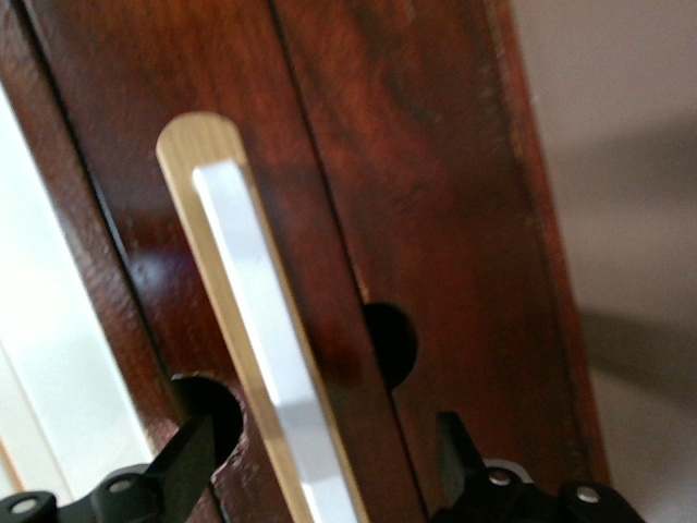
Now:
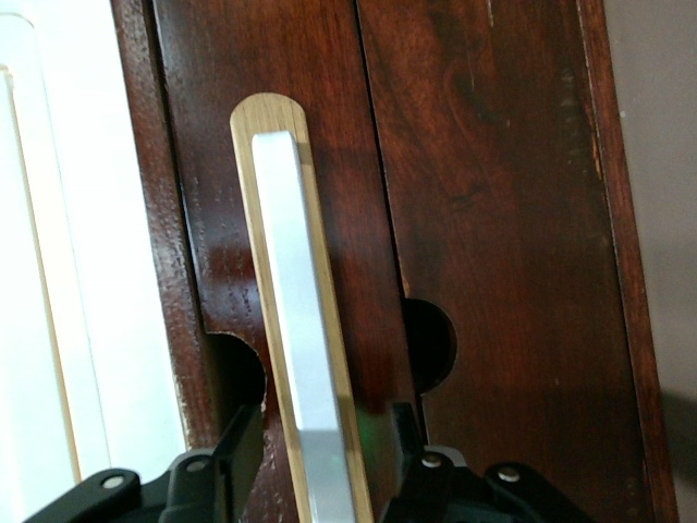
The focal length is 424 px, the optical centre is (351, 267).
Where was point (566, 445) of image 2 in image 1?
[517, 402]
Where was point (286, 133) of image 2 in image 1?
[230, 162]
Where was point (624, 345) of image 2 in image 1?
[553, 308]
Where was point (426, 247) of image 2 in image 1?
[378, 251]
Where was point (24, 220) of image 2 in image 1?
out of view
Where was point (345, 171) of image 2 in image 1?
[289, 187]
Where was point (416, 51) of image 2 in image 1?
[342, 53]
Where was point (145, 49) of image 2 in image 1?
[32, 72]
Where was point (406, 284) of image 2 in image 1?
[365, 290]
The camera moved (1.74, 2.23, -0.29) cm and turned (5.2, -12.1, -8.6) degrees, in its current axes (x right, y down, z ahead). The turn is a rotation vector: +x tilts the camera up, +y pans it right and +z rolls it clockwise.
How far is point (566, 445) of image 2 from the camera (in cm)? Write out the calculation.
Same point in image 1: (517, 402)
Lens distortion: small
Corrected for the turn = (517, 402) rotated by (-5.2, 12.1, 8.6) degrees = (611, 499)
Shift in y = 499 − 445 = 54 px
Pixels from centre = 499 − 267 = 232 px
Depth = (focal length × move down − pixels from centre × move ahead) ÷ shift = (424 × 2.23 − 232 × (-0.29)) ÷ 54 = (945.52 − (-67.28)) ÷ 54 = 1012.8 ÷ 54 = 18.8 cm
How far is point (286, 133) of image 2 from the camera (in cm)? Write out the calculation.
Same point in image 1: (230, 162)
Lens distortion: small
Corrected for the turn = (230, 162) rotated by (-5.2, 12.1, 8.6) degrees = (337, 195)
Shift in y = 195 − 133 = 62 px
Pixels from centre = 195 − 267 = -72 px
Depth = (focal length × move down − pixels from centre × move ahead) ÷ shift = (424 × 2.23 − (-72) × (-0.29)) ÷ 62 = (945.52 − 20.88) ÷ 62 = 924.64 ÷ 62 = 14.9 cm
